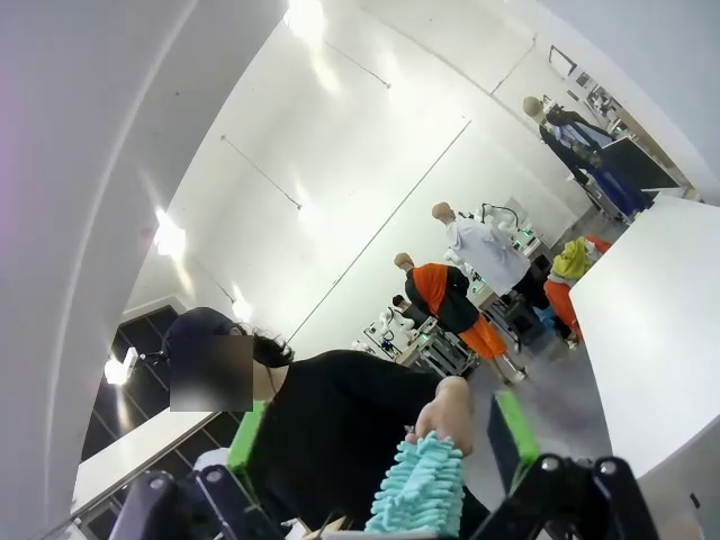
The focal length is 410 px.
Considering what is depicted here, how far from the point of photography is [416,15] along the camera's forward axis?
18.155ft

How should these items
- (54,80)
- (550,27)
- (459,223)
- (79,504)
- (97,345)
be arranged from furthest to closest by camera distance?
(79,504) > (459,223) > (97,345) > (550,27) > (54,80)

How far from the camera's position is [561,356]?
3081 mm

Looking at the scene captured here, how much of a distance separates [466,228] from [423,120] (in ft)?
11.098

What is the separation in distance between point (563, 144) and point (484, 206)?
1693mm

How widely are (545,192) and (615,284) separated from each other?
4.943 metres

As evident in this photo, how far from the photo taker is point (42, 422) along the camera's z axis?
1980 mm

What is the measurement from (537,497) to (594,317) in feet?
4.241

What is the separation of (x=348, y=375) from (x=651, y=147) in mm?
1619

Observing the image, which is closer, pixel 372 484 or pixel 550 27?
pixel 372 484

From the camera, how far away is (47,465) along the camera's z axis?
233.5 cm

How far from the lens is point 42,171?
1.063m

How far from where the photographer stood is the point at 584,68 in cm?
124.1

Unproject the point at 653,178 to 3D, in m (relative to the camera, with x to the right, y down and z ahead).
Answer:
(1.401, -0.499, 1.545)

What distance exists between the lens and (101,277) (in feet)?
5.723

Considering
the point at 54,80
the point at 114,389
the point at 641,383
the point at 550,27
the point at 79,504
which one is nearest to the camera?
the point at 641,383

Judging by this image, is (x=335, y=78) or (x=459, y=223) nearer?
(x=459, y=223)

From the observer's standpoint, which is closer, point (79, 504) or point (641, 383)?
point (641, 383)

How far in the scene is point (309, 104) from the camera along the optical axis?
591.2cm

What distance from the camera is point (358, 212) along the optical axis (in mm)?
6109

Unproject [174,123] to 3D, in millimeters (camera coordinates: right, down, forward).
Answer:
(-803, -685, 1524)

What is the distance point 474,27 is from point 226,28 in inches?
223.71

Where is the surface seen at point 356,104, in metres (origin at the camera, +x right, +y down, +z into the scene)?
(-0.084, -2.754, 5.854)
